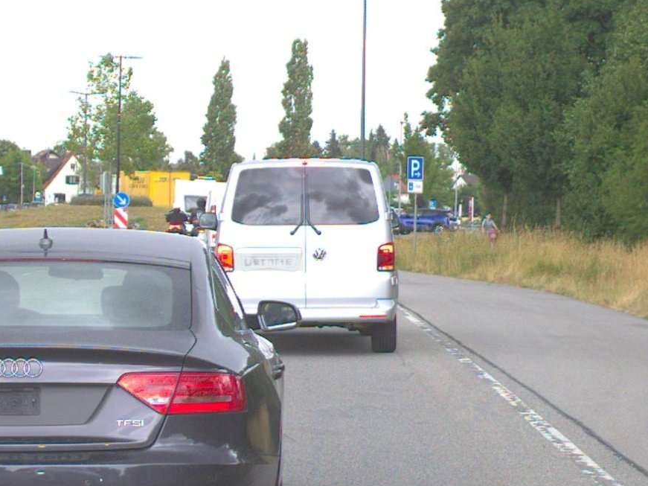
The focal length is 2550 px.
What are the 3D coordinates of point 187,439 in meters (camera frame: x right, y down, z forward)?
(-0.46, 0.66, 8.66)

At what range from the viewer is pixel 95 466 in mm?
8608

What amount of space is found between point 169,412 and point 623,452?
7.47 metres

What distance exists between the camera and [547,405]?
19.4 metres

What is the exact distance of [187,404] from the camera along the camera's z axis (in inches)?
341

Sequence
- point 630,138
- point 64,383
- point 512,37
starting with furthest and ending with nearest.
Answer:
point 512,37 > point 630,138 > point 64,383

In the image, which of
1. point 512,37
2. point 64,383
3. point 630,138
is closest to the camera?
point 64,383

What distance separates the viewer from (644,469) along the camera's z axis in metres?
14.7

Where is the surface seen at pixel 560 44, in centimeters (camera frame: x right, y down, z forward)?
(689, -575, 7420)

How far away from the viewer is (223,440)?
867 cm

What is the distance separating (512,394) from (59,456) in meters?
12.0

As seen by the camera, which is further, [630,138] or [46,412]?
[630,138]

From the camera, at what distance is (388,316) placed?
981 inches

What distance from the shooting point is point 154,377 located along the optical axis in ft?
28.5

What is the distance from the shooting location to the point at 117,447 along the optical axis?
860cm

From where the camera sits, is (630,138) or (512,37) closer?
(630,138)

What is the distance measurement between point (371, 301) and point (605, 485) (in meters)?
11.1

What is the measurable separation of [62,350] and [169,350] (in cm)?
36

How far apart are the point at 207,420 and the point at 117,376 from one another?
13.4 inches

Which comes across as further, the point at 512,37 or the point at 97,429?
the point at 512,37

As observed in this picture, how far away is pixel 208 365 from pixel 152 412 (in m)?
0.25

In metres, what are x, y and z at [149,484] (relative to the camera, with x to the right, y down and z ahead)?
(-0.58, 0.80, 8.49)

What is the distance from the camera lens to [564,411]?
61.3ft
